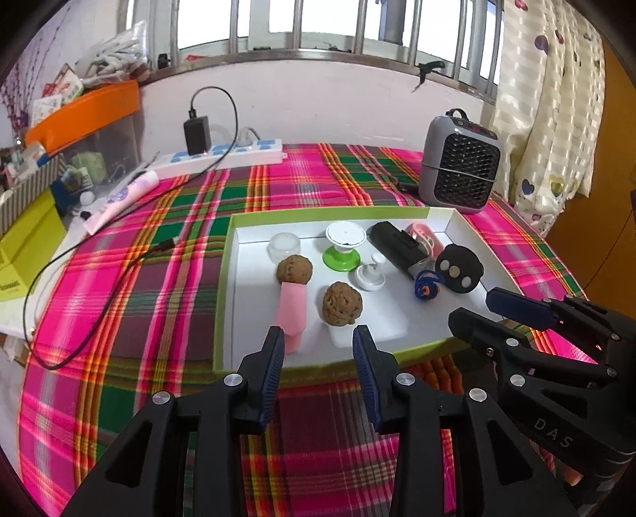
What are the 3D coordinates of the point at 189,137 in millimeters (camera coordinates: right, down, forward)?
(-219, -226, 331)

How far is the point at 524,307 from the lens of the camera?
0.12 meters

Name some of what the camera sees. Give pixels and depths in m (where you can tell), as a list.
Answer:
- grey fan heater [458, 163]: 0.250 m
- white power strip [219, 150]: 0.366 m
- black round case [458, 268]: 0.192 m
- blue knitted toy [426, 286]: 0.182 m
- orange-lidded bin [92, 111]
- clear lid [284, 245]

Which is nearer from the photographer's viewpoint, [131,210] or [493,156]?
[493,156]

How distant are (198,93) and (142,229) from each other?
368 mm

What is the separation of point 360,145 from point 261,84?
26.2cm

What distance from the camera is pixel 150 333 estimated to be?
0.513 ft

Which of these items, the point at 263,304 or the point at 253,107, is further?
the point at 253,107

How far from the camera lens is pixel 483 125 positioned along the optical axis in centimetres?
49.1

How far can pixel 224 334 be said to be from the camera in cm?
14.1

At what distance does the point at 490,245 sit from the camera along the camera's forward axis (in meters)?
0.26

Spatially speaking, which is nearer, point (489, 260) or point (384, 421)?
point (384, 421)

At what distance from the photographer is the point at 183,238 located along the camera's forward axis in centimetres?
23.6

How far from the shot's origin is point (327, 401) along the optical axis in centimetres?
13.6

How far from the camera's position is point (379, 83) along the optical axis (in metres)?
0.43

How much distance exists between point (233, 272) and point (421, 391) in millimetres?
167

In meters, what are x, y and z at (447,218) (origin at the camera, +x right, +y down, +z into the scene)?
(0.149, -0.060, 0.249)

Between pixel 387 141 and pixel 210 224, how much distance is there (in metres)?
0.49
